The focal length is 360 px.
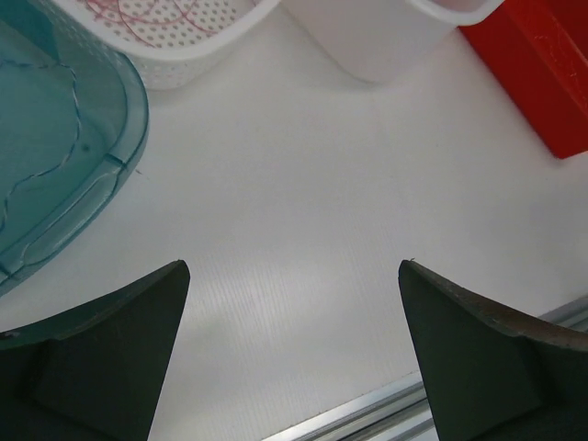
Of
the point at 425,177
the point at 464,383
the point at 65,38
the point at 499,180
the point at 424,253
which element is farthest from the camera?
the point at 499,180

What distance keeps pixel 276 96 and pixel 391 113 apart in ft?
0.53

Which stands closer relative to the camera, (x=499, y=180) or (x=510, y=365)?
(x=510, y=365)

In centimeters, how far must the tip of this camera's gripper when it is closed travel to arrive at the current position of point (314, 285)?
23.7

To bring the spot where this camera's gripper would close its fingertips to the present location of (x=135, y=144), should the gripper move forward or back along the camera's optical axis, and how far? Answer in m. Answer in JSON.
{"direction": "forward", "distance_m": 0.122}

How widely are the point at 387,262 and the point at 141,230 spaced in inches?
10.55

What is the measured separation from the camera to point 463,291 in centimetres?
10.5

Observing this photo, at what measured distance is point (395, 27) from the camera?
364mm

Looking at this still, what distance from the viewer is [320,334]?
37.1 centimetres

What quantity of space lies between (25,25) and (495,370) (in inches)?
16.32

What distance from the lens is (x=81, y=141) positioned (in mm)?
337

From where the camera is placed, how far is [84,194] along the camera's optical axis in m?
0.25

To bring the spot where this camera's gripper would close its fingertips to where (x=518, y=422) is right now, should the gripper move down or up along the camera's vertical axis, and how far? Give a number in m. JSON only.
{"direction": "down", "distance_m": 0.022}

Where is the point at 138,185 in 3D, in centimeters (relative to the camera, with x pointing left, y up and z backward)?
(15.2, 3.9, -34.5)

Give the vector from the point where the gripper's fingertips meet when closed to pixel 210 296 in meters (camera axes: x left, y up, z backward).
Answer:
(0.079, -0.049, -0.193)

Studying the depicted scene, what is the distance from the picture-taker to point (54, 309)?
29.7 cm

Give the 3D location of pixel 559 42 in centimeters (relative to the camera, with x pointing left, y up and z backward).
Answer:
(-49.1, 34.3, -66.7)

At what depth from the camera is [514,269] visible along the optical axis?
1.606ft

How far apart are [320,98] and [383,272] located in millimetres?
224

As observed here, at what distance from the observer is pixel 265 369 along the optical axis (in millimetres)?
343

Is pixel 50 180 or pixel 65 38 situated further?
pixel 50 180

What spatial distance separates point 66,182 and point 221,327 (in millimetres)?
194

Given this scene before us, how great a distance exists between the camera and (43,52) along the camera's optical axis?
12.72 inches

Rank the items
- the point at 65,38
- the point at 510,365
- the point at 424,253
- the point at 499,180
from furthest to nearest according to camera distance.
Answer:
the point at 499,180 → the point at 424,253 → the point at 65,38 → the point at 510,365

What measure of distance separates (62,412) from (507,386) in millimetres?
90

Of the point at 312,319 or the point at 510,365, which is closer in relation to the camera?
the point at 510,365

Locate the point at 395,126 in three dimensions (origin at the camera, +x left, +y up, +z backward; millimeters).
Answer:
(-132, 132, -477)
